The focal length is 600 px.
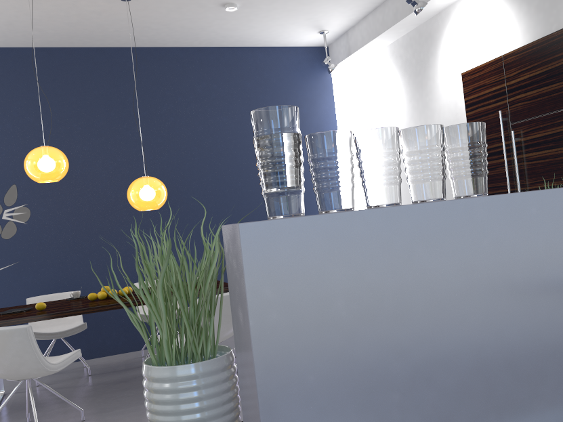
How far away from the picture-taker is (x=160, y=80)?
23.5 ft

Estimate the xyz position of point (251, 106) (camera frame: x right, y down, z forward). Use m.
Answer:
(-0.38, -1.30, 7.49)

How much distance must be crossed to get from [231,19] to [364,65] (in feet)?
6.42

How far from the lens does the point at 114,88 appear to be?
6990mm

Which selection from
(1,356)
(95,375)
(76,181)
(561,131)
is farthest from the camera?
(76,181)

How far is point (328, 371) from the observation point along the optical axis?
2.72ft

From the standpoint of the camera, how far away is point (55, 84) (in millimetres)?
6789

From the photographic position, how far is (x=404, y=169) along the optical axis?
694cm

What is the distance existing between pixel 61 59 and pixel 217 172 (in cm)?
214

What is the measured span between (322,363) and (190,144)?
6582 mm

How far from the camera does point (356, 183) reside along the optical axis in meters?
8.18

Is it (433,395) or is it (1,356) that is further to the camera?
(1,356)

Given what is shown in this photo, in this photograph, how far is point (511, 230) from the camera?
94cm

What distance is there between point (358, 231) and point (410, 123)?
6.09 meters

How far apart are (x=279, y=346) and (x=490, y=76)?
16.4 ft

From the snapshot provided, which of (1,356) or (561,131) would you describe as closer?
(1,356)

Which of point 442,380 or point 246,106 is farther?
point 246,106

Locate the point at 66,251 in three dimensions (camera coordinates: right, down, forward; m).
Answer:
(-2.38, 0.45, 6.73)

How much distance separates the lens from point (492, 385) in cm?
91

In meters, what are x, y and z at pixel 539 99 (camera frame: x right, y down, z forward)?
(2.06, -0.89, 4.73)

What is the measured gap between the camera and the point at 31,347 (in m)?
4.02

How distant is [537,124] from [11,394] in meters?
4.43

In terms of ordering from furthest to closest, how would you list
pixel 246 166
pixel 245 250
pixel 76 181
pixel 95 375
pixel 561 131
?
pixel 246 166 → pixel 76 181 → pixel 95 375 → pixel 561 131 → pixel 245 250
